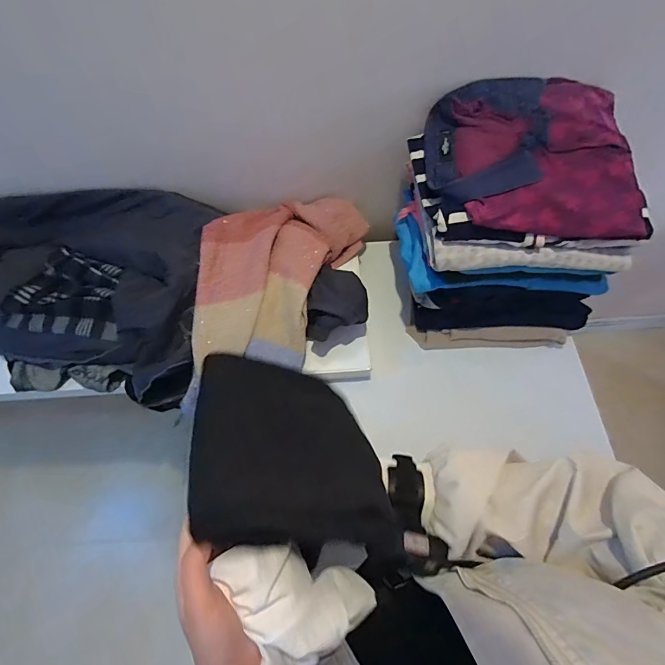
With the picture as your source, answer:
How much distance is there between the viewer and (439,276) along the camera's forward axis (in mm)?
613

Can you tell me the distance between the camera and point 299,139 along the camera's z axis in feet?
2.786

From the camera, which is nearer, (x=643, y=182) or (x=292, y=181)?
(x=292, y=181)

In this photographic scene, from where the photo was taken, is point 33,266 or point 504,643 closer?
point 504,643

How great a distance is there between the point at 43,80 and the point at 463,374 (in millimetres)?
990

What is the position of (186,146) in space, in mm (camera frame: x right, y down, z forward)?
(-323, -414, 835)

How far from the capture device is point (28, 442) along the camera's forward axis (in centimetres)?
143.3

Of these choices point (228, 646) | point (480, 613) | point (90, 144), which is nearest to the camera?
point (480, 613)

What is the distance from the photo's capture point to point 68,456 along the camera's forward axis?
4.787 feet

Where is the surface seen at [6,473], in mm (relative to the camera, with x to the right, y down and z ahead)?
(-1198, 511, 1432)

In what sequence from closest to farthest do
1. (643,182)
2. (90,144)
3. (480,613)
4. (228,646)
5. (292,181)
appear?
(480,613), (228,646), (90,144), (292,181), (643,182)

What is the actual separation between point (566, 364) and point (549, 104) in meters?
0.446

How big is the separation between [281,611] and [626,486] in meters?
0.307

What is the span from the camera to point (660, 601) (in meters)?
0.258

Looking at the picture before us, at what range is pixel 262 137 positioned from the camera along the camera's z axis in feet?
2.774

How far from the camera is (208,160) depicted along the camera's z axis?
2.803 feet

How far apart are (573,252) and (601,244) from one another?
0.038 m

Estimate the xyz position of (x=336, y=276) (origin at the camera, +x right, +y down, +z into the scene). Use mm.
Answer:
(5, -99, 668)

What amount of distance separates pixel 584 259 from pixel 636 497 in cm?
33.2

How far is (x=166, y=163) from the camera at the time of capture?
33.06 inches

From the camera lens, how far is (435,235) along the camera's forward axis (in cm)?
55.6

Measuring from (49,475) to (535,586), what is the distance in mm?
1695

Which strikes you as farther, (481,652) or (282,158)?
(282,158)
